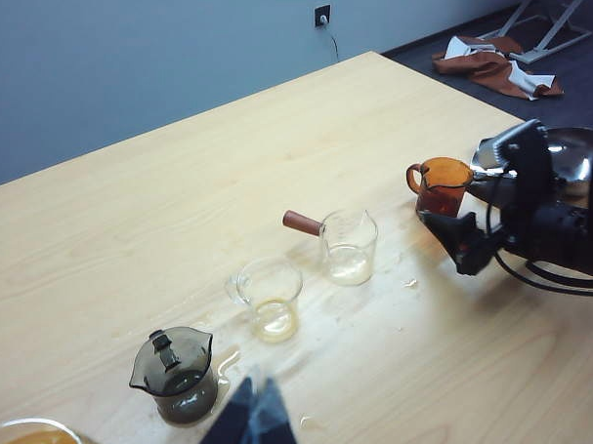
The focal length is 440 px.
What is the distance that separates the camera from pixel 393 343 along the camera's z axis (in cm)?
42.1

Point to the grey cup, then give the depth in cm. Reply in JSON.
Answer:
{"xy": [175, 375], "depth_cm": 39.6}

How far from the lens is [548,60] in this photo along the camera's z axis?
2.61 meters

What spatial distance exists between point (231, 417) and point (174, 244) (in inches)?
18.16

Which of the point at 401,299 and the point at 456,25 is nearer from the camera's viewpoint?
the point at 401,299

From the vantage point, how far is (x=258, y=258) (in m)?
0.51

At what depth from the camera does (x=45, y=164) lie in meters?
1.75

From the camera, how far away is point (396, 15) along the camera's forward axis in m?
2.61

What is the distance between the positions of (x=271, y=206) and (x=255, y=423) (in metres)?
0.48

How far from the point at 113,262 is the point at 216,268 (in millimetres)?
119

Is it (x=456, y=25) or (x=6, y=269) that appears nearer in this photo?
(x=6, y=269)

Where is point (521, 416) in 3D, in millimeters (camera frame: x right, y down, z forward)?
(186, 161, 369)

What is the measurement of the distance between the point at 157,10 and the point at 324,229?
1.60 m

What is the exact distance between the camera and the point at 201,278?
0.49 m

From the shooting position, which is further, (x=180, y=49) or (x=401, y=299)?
(x=180, y=49)

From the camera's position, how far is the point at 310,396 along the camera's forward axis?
38.6 cm

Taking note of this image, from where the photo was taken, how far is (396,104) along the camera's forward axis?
2.464ft

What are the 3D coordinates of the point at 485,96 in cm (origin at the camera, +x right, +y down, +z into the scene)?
(100.2, -67.1, 235.8)
